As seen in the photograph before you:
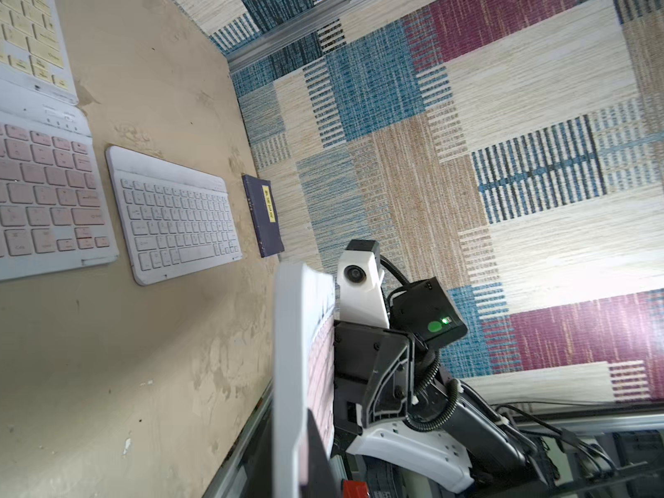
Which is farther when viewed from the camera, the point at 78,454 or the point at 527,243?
the point at 527,243

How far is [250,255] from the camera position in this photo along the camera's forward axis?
0.516 meters

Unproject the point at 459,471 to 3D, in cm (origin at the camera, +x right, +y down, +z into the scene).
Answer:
(18.4, 30.9, 44.8)

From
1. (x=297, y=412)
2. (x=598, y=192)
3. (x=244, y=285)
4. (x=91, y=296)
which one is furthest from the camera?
(x=598, y=192)

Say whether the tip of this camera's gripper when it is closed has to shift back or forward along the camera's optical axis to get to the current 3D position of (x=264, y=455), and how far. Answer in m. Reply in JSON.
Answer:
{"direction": "back", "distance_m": 0.026}

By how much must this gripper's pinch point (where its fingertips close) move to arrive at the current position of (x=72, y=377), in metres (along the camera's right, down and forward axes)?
(-0.184, 0.043, 0.092)

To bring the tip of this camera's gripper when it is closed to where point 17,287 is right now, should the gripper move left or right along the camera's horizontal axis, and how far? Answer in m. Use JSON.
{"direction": "left", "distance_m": 0.203}

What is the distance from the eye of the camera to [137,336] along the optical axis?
9.73 inches

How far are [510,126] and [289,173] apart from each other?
1.610 ft

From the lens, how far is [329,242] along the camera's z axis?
0.716 m

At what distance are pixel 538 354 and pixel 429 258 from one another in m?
0.283

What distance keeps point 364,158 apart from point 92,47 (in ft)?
1.754

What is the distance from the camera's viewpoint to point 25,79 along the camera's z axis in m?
0.189

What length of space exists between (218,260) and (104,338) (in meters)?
0.189

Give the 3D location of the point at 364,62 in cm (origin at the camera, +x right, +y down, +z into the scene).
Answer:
(7.2, -41.2, 66.3)

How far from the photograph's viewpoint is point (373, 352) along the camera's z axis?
263mm

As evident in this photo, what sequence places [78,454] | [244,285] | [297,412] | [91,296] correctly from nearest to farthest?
[297,412]
[78,454]
[91,296]
[244,285]

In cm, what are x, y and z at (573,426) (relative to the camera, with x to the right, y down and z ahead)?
(48.4, 33.7, 64.4)

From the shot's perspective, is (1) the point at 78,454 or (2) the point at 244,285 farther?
(2) the point at 244,285

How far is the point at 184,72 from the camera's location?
0.430 m

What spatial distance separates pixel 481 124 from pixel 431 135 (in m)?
0.097

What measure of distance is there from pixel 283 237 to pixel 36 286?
0.554 metres

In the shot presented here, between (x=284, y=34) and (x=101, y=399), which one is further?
(x=284, y=34)

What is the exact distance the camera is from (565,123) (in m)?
0.608

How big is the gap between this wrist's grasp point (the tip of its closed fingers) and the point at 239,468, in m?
0.342

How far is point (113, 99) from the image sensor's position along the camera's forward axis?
0.272 meters

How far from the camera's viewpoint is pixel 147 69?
13.38 inches
